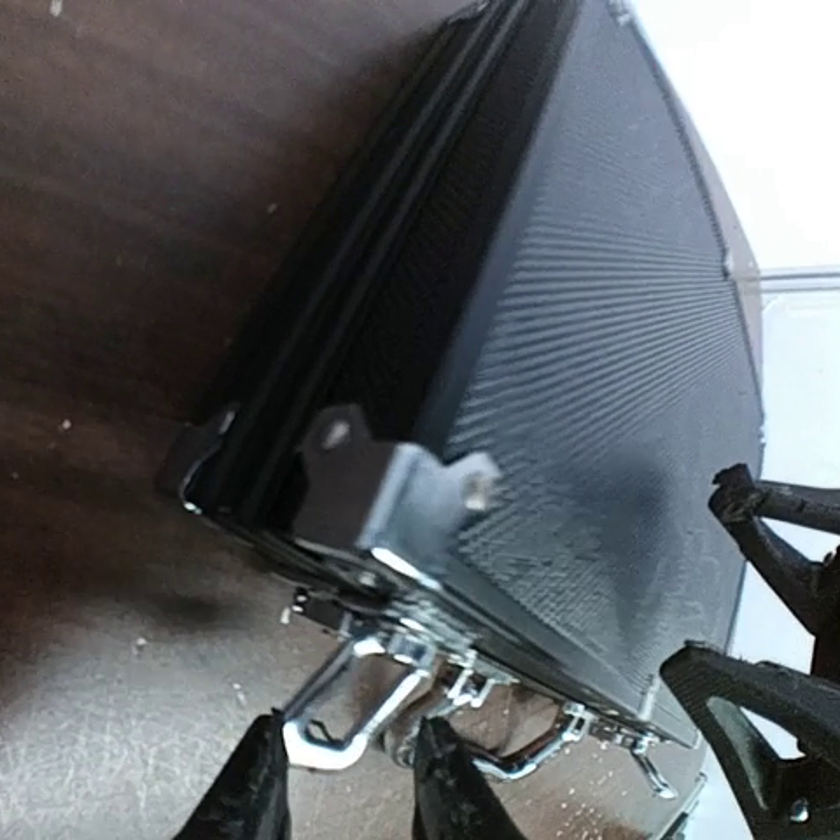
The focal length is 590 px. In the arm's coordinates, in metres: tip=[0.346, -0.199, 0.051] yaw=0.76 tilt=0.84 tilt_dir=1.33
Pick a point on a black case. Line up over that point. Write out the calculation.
Black case: at (508, 296)
Where the gripper would land: (212, 663)
Offset right in the picture ≈ 0.018 m
Offset up in the picture ≈ 0.075 m
Picture right, in the arm's axes = (cos(yaw), sin(yaw)) = (cos(0.76), sin(0.76)) = (0.725, 0.689)
Picture up, in the arm's axes = (-sin(yaw), cos(yaw)) = (-0.689, 0.725)
Move = offset right · picture right + offset up · picture up = 0.018 · (0.725, 0.689) + 0.075 · (-0.689, 0.725) = (-0.039, 0.067) m
New position = tip + move = (0.346, -0.199) + (-0.039, 0.067) = (0.307, -0.132) m
Distance to move = √((-0.039)² + 0.067²) = 0.078 m
Lined up to begin with (within 0.02 m)? 0.078 ≥ 0.02, so no
